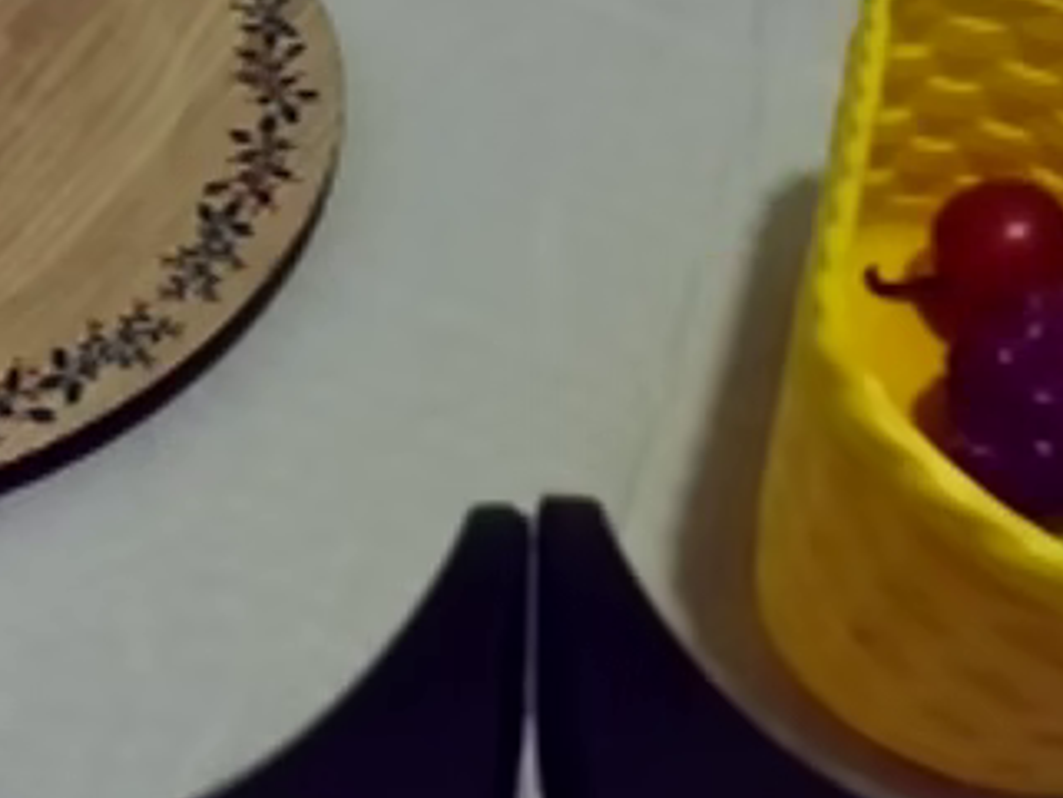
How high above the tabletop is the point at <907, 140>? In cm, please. It's 3.9 centimetres up.
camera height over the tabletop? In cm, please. The camera is at 26.5 centimetres.
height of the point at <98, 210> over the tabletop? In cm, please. Its height is 0.0 centimetres.
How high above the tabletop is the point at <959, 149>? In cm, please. It's 3.6 centimetres up.
